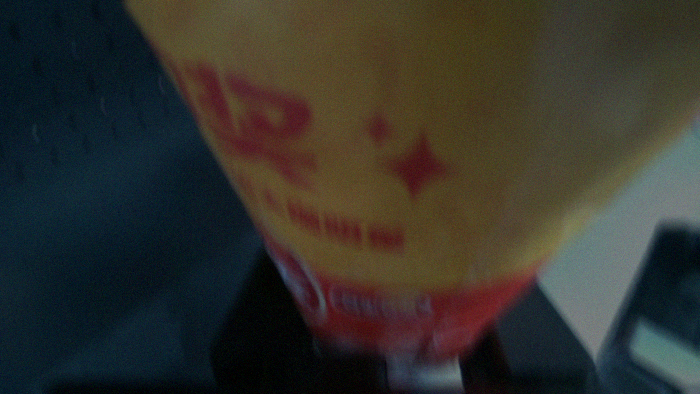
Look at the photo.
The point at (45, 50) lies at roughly 0.245 meters from the camera.
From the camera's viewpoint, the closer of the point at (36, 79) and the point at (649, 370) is the point at (36, 79).
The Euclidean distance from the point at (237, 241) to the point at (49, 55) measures 0.202 meters.
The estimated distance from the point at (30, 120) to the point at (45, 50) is 0.054 meters.
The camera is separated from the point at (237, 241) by 0.351 meters.
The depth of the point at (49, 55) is 0.248 meters.
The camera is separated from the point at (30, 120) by 0.261 meters.
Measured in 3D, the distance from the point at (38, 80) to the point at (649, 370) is 0.555 meters.
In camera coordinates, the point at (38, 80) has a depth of 0.251 meters.
